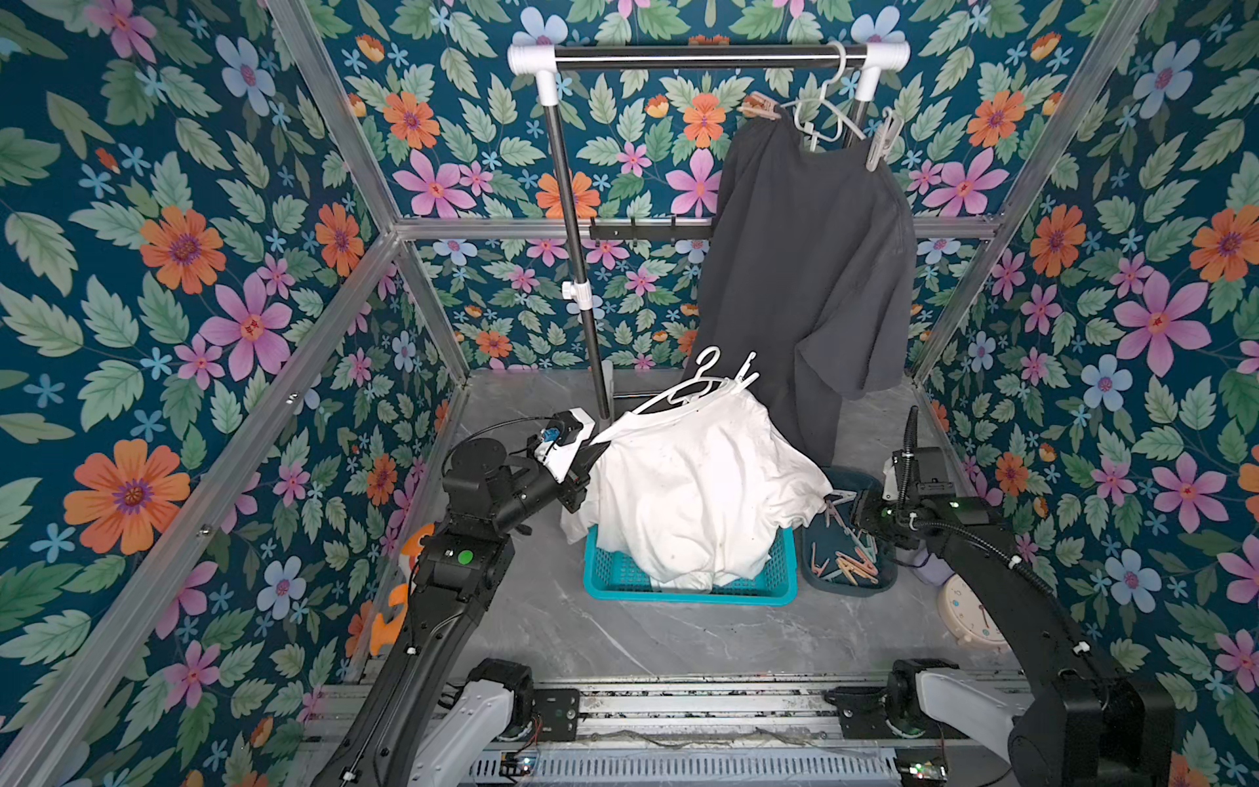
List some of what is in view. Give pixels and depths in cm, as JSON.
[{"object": "dark grey t-shirt", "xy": [807, 284], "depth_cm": 71.0}, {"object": "white steel clothes rack", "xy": [875, 59], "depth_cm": 57.3}]
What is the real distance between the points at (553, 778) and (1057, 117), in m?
1.32
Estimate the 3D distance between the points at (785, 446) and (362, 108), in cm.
92.4
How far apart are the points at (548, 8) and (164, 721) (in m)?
1.03
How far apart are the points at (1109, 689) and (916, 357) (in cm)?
94.3
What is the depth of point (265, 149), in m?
0.67
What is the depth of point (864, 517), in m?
0.75
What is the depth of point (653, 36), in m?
0.72
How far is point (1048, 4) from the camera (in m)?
0.70
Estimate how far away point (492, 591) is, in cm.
52.8
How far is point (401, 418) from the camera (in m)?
1.03
